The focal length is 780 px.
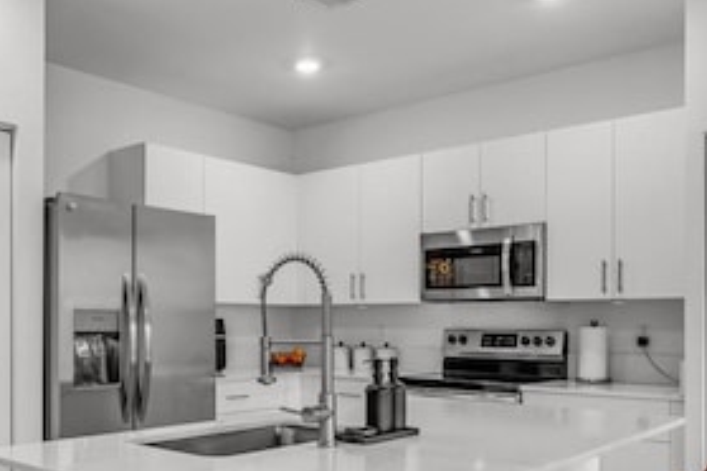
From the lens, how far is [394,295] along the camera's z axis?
16.7ft

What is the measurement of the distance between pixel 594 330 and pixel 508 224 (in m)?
0.76

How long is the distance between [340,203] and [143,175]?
146 cm

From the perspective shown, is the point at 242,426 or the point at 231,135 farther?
the point at 231,135

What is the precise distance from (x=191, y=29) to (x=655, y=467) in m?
3.08

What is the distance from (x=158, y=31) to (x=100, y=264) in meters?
1.32

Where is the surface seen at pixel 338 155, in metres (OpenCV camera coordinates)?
(-0.14, -0.57, 5.97)

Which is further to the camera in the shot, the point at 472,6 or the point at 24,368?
the point at 472,6

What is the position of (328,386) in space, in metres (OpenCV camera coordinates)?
(-0.07, 0.41, 2.10)

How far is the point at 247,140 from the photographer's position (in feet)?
19.1

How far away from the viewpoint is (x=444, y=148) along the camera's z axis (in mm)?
5341

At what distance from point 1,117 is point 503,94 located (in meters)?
3.14

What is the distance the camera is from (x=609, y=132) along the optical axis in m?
4.40

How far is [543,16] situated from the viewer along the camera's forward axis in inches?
162

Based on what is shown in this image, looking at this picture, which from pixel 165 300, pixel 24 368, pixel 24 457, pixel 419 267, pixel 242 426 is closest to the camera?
pixel 24 457

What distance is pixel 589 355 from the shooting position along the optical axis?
447 cm

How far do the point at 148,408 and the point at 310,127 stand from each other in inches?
124

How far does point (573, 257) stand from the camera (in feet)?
14.6

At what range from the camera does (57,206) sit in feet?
10.7

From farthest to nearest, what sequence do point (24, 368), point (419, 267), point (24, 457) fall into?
point (419, 267) → point (24, 368) → point (24, 457)

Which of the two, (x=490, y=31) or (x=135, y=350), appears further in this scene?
(x=490, y=31)

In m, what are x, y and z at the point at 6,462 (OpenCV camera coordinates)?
(-0.80, 0.52, 1.66)

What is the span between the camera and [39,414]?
10.3ft
